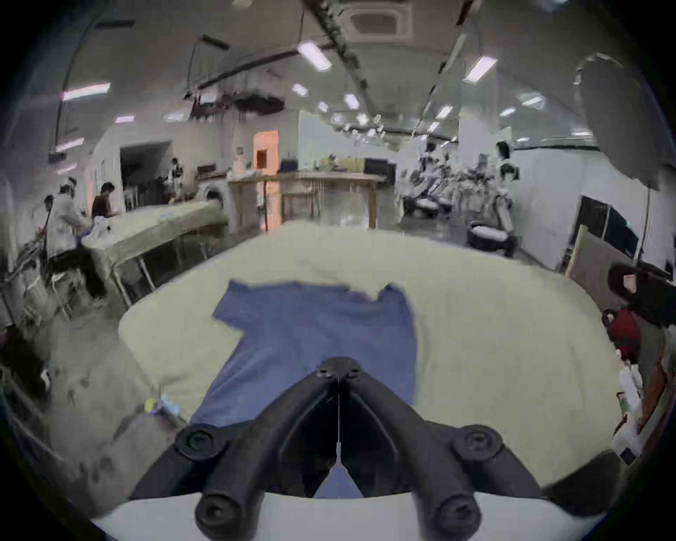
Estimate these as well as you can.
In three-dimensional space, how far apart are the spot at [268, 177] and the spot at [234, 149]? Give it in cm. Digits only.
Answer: 600.8
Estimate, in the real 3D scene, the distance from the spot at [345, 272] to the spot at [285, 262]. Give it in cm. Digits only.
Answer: 24.2
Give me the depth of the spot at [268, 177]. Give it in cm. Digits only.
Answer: 192.6
